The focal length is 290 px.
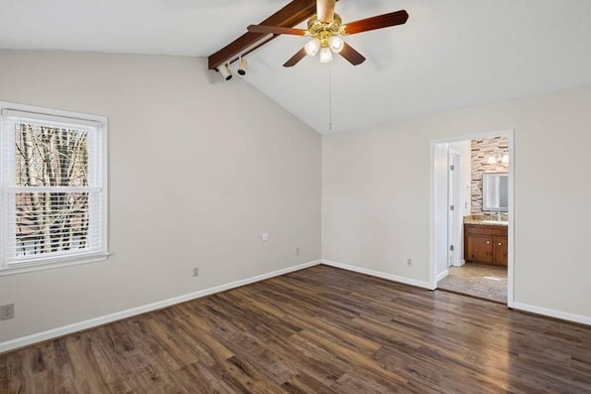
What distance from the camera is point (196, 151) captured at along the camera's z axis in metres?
3.86

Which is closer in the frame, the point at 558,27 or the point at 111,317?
the point at 558,27

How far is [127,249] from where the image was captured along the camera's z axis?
10.7 feet

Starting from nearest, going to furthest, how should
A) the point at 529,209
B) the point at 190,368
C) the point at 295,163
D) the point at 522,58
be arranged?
the point at 190,368
the point at 522,58
the point at 529,209
the point at 295,163

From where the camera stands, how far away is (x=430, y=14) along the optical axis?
2.60 meters

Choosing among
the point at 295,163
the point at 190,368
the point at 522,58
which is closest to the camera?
the point at 190,368

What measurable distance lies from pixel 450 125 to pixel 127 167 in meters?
4.18

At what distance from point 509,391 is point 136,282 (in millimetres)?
3631

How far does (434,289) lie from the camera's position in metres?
4.17

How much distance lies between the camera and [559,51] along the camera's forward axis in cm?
270

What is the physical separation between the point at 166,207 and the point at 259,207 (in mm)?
1459

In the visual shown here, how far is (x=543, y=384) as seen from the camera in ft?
6.97

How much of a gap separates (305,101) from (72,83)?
2959 millimetres

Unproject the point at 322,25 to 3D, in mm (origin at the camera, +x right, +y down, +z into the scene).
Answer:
(217, -1369, 2317)

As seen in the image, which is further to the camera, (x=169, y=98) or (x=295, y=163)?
(x=295, y=163)

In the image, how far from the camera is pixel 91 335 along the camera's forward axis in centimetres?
284

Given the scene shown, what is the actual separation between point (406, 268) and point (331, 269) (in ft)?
4.40

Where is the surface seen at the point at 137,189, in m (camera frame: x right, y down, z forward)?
(-1.83, -0.09, 3.33)

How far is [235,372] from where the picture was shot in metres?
2.28

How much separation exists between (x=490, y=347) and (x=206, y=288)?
327cm

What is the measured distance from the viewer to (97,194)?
10.1 ft

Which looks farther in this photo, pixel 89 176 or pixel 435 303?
pixel 435 303

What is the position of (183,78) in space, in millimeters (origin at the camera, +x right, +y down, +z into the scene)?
(-1439, -1520, 3720)
